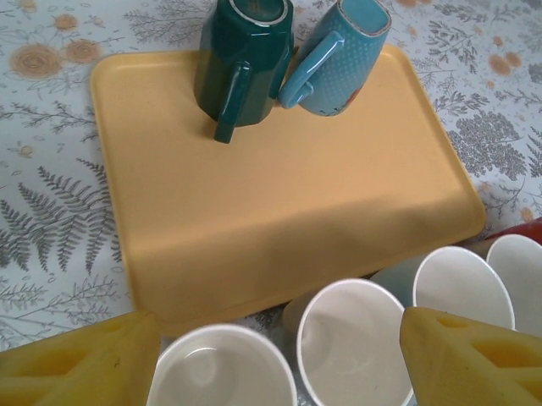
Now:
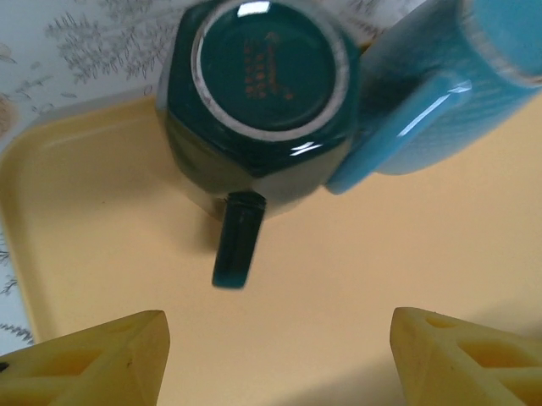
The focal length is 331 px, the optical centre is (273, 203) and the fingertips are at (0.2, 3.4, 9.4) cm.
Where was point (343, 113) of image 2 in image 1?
[285, 22]
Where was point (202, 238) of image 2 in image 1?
[205, 130]
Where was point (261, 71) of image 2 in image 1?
[253, 2]
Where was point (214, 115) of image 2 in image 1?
[235, 11]
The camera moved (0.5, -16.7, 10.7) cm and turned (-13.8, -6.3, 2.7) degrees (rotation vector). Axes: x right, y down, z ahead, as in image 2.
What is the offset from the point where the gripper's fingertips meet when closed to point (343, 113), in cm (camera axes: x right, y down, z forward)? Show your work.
Same point in image 1: (285, 22)
Lens distortion: small
Corrected for the turn = (285, 22) rotated by (13.8, 6.3, -2.7) degrees = (315, -104)
Parallax in y = -104 − 113 = -217 px
Pixels from centre = -104 − 203 = -307 px
Depth = (focal length × move down − pixels from centre × move ahead) / parallax = (331 × (-16.7) − (-307) × 10.7) / (-217) = (-5527.7 − (-3284.9)) / (-217) = -2242.8 / (-217) = 10.3 cm
Right of the camera = (x − centre x) × depth / focal length = (343 − 273) × 10.3 / 331 = 2.2 cm
Down from the camera = (y − centre y) × depth / focal length = (113 − 203) × 10.3 / 331 = -2.8 cm
Offset = (right, down, depth) − fingertips = (2.2, -2.8, 10.3) − (0.2, 3.4, 9.4) = (2.0, -6.2, 0.9) cm
Would closing now pinch that exact spot? no
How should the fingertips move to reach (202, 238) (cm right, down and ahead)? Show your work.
Same point in image 1: (205, 130)
Lens distortion: small
Corrected for the turn = (205, 130) rotated by (13.8, 6.3, -2.7) degrees = (233, 45)
Parallax in y = 45 − 238 = -193 px
Pixels from centre = 45 − 203 = -158 px
Depth = (focal length × move down − pixels from centre × move ahead) / parallax = (331 × (-16.7) − (-158) × 10.7) / (-193) = (-5527.7 − (-1690.6)) / (-193) = -3837.1 / (-193) = 19.9 cm
Right of the camera = (x − centre x) × depth / focal length = (202 − 273) × 19.9 / 331 = -4.3 cm
Down from the camera = (y − centre y) × depth / focal length = (238 − 203) × 19.9 / 331 = 2.1 cm
Offset = (right, down, depth) − fingertips = (-4.3, 2.1, 19.9) − (0.2, 3.4, 9.4) = (-4.5, -1.3, 10.5) cm
Would closing now pinch that exact spot? no
